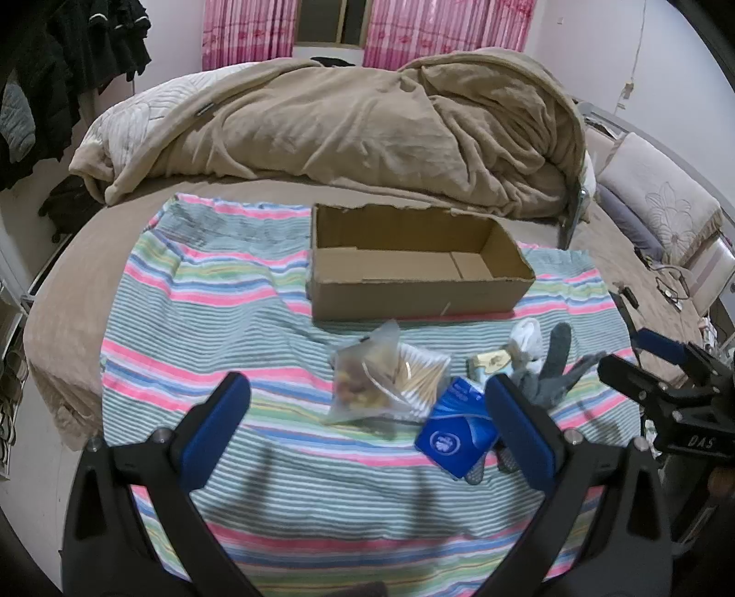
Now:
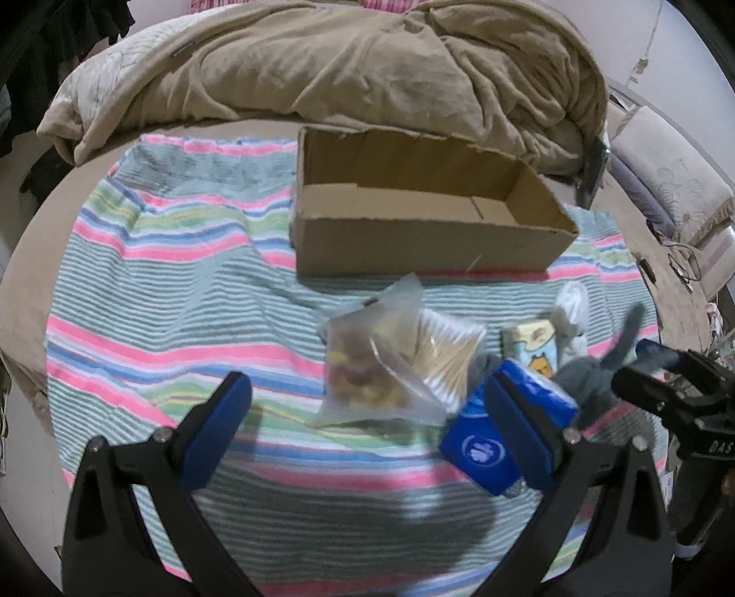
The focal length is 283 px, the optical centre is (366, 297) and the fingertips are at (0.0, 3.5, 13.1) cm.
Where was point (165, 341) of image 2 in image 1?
[210, 365]
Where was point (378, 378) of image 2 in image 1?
[369, 388]
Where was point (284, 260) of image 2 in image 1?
[303, 308]
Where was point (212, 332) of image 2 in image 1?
[251, 359]
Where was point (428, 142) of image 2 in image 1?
[413, 212]
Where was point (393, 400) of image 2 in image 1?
[380, 403]
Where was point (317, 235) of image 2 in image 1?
[328, 293]
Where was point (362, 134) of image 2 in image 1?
[360, 209]
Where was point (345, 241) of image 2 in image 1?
[347, 297]
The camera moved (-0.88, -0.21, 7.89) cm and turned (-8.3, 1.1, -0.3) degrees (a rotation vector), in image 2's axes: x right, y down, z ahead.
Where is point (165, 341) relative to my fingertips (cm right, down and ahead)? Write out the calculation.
Same point in image 1: (210, 365)
Lens distortion: too large to triangulate
Estimated depth ~ 17.2 cm
Right of the camera ~ -15.2 cm
Down from the camera ~ 3.4 cm
Offset = (right, down, depth) - fingertips = (-15.2, 3.4, 17.2) - (0.0, 3.5, 13.1) = (-15.2, -0.1, 4.1) cm
Is that point where the fingertips would close? no
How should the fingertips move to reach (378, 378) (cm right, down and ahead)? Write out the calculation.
Same point in image 1: (369, 388)
Lens distortion: too large to triangulate
Estimated depth ~ 14.8 cm
Right of the camera ~ 0.7 cm
Down from the camera ~ 4.4 cm
Offset = (right, down, depth) - fingertips = (0.7, 4.4, 14.8) - (0.0, 3.5, 13.1) = (0.7, 0.9, 1.7) cm
Is that point where the fingertips would close? maybe
